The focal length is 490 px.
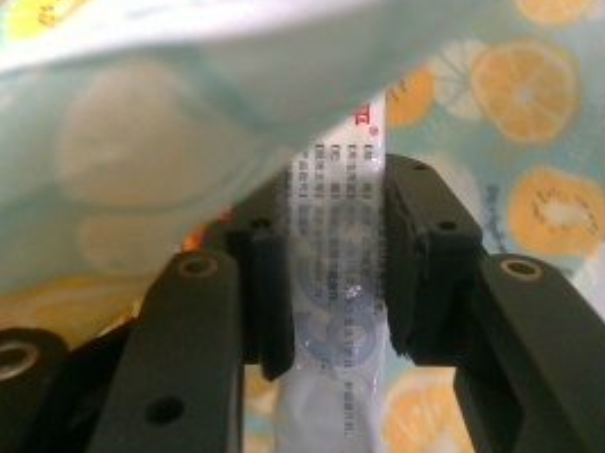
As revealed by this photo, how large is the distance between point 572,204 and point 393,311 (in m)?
0.143

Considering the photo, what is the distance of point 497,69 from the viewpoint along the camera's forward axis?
0.215 metres

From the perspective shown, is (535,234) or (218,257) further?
(535,234)

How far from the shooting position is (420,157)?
0.192 meters

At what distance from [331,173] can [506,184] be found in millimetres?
123

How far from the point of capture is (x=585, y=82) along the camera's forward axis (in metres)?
0.217

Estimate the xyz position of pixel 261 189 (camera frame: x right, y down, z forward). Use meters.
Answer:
(-0.008, -0.007, 0.099)

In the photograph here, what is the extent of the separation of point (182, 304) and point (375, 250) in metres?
0.043

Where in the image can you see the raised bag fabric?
(100, 118)

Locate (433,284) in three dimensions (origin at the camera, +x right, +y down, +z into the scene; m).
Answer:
(0.022, 0.010, 0.082)

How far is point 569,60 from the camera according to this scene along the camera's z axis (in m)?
0.219

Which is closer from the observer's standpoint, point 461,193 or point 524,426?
point 524,426

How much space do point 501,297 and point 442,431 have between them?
10.5 centimetres

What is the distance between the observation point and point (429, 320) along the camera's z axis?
84 mm

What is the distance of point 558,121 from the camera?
0.213 meters

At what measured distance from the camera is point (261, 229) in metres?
0.085

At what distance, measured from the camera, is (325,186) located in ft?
0.326

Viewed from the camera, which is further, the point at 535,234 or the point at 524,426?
the point at 535,234

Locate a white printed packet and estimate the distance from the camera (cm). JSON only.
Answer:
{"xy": [336, 311], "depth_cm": 9.9}
